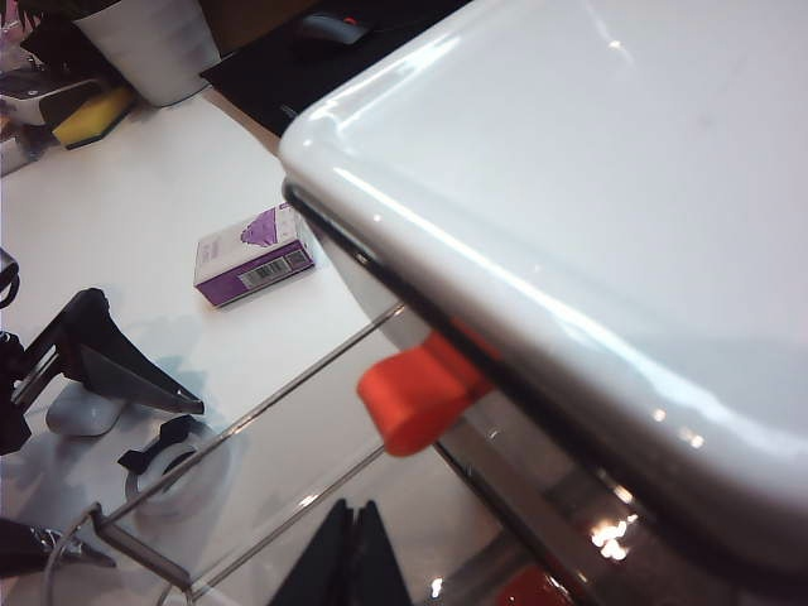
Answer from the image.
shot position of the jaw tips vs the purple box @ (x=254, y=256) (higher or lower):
lower
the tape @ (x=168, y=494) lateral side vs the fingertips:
left
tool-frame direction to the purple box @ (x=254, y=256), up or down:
down
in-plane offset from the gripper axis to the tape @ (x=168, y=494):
4 inches left; 6 inches down
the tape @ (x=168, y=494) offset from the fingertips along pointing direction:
5 inches
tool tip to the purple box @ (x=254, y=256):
12 inches
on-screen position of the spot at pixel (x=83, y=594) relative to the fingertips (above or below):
below
